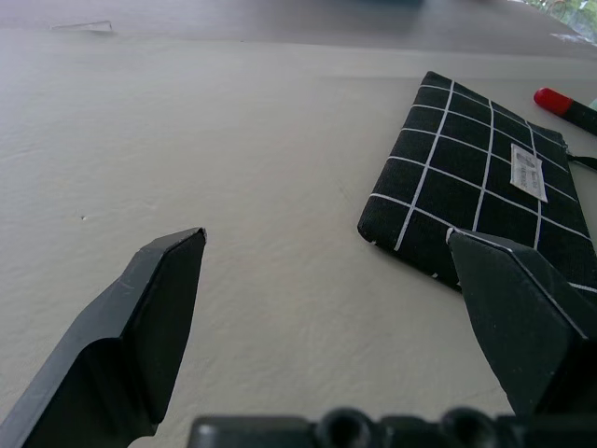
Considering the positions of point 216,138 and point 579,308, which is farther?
point 216,138

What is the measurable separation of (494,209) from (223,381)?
17.0cm

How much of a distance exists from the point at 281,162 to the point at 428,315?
11.1 cm

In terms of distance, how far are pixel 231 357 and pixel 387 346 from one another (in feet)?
0.21

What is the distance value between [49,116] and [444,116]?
0.25 m

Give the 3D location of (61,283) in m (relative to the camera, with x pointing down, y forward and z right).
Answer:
(0.021, 0.134, -0.087)

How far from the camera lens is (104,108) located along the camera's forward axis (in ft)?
0.66

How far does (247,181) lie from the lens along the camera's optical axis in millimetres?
192

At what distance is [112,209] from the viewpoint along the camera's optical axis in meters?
0.16

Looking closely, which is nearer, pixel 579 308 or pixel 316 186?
pixel 579 308

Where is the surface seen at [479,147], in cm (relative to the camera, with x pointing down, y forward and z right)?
(-5.3, 24.2, 12.2)

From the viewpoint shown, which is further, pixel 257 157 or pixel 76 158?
pixel 257 157

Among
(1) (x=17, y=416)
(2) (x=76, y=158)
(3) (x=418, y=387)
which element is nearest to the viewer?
(1) (x=17, y=416)

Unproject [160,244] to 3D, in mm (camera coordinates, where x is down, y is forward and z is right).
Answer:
(4, 83, -31)

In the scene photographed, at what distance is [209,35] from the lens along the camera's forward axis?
0.29m

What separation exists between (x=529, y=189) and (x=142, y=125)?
0.23m

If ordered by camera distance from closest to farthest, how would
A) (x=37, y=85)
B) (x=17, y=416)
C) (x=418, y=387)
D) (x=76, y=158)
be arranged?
(x=17, y=416) → (x=418, y=387) → (x=76, y=158) → (x=37, y=85)

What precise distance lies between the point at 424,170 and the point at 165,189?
144 millimetres

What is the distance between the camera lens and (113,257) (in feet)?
0.48

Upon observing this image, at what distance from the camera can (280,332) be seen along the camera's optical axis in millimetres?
142

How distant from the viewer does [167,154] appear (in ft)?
0.62

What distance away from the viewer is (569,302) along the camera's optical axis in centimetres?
6.3

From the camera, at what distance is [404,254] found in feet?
0.59
